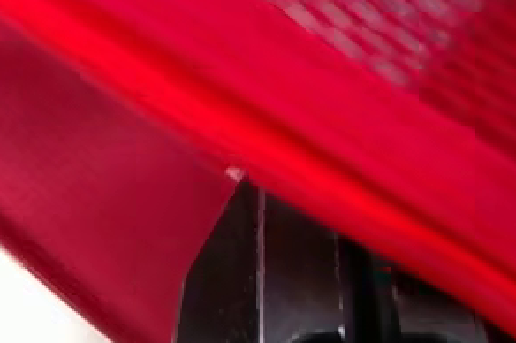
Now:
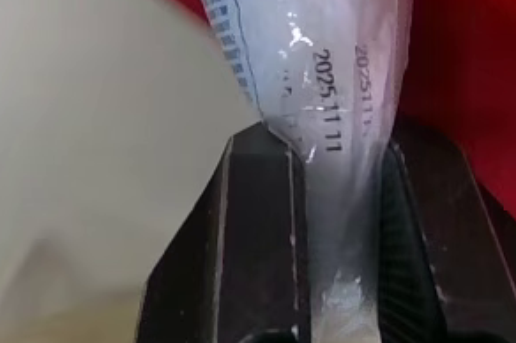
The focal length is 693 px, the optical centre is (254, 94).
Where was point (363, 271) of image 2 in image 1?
moved
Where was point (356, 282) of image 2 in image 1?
moved
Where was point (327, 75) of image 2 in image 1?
out of view
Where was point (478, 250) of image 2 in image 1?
on the gripper
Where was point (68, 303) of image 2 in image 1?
out of view
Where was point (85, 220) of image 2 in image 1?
out of view
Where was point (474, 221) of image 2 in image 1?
on the gripper
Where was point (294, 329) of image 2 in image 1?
on the gripper
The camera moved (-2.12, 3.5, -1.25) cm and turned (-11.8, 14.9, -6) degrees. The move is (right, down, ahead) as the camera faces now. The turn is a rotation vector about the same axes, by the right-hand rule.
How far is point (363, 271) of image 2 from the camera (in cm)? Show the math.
In image 1: it moved, so can't triangulate
Estimated depth ≈ 7.9 cm
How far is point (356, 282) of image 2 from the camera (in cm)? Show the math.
In image 1: it moved, so can't triangulate
Estimated depth ≈ 7.9 cm
